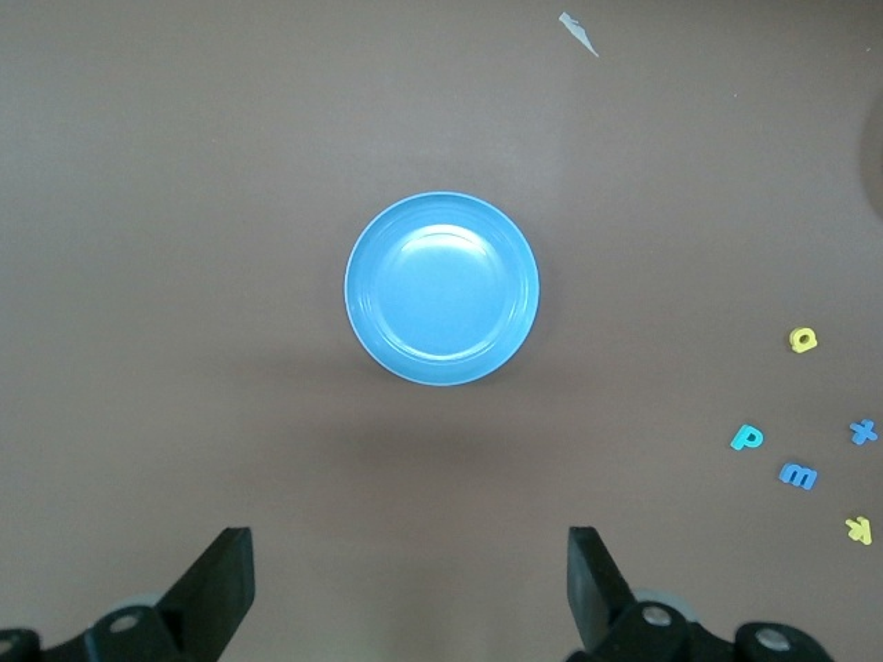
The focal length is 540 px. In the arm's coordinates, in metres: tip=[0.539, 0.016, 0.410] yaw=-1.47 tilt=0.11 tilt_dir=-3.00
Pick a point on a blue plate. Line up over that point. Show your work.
Blue plate: at (443, 279)
Where the gripper would land: (434, 321)
Gap right in the picture ~ 0.010 m
Gap up in the picture ~ 0.044 m
Picture right, in the arm's axes = (cos(yaw), sin(yaw)) = (cos(-1.47), sin(-1.47)) = (0.101, -0.995)
Picture up, in the arm's axes = (-sin(yaw), cos(yaw)) = (0.995, 0.101)
Move = gap right * picture right + gap up * picture up = 0.010 * (0.101, -0.995) + 0.044 * (0.995, 0.101) = (0.045, -0.006) m
New position = tip + move = (0.539, 0.016) + (0.045, -0.006) = (0.584, 0.010) m
Distance to move = sqrt(0.045**2 + (-0.006)**2) = 0.045 m
Lined up before the move (within 0.02 m)? 0.045 >= 0.02, so no
